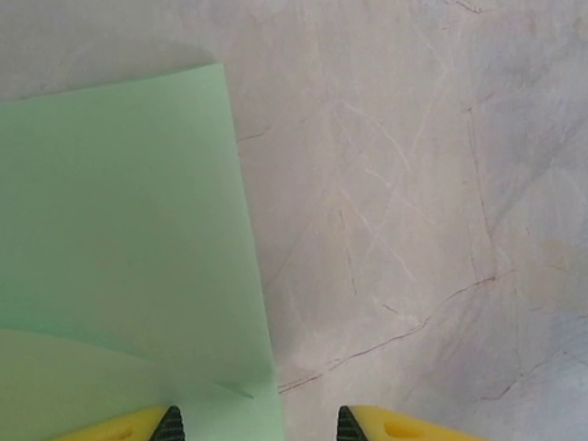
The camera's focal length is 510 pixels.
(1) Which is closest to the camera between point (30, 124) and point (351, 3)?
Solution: point (30, 124)
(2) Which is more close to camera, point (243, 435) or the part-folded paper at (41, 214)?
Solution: part-folded paper at (41, 214)
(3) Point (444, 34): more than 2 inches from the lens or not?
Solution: yes
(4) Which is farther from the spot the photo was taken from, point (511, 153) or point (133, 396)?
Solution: point (511, 153)
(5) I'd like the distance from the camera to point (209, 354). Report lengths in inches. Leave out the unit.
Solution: 3.7
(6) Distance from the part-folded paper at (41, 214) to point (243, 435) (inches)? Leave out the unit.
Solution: 2.5
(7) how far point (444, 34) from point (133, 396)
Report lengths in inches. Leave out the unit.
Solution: 4.1
